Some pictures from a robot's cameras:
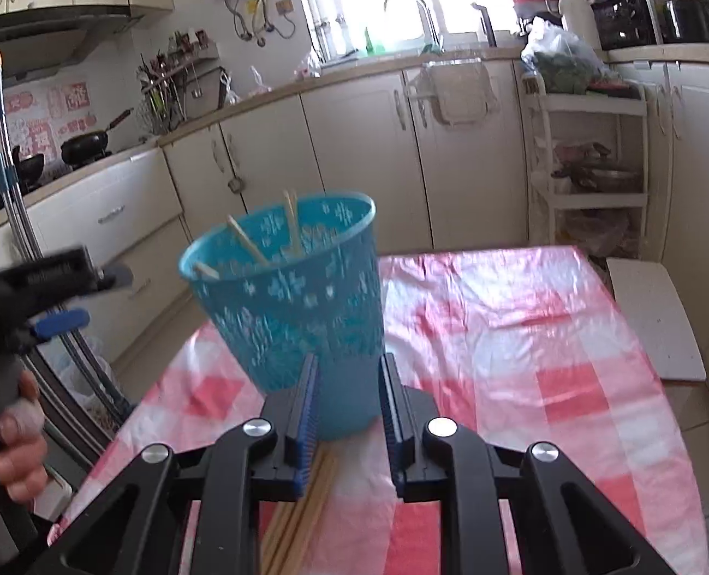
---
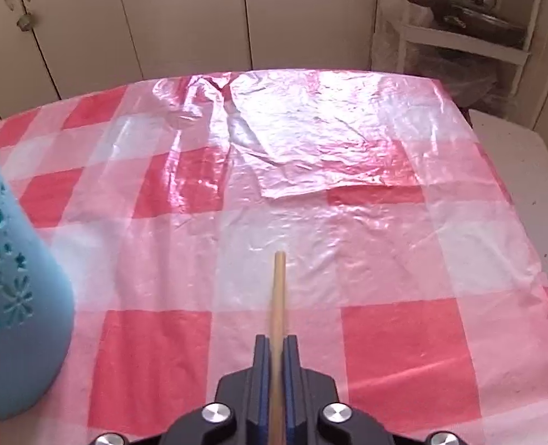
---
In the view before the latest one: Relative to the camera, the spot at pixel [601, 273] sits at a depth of 32.9 inches.
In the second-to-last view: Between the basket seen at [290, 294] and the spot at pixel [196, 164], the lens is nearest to the basket seen at [290, 294].
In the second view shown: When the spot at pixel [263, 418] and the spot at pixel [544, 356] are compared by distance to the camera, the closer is the spot at pixel [263, 418].
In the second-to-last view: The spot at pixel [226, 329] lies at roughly 7.3 inches from the camera.
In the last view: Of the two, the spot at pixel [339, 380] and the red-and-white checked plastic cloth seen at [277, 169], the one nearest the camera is the spot at pixel [339, 380].
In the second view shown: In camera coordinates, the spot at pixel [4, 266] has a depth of 3.8 inches.
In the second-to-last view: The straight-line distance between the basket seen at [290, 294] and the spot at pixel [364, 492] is 5.7 inches.
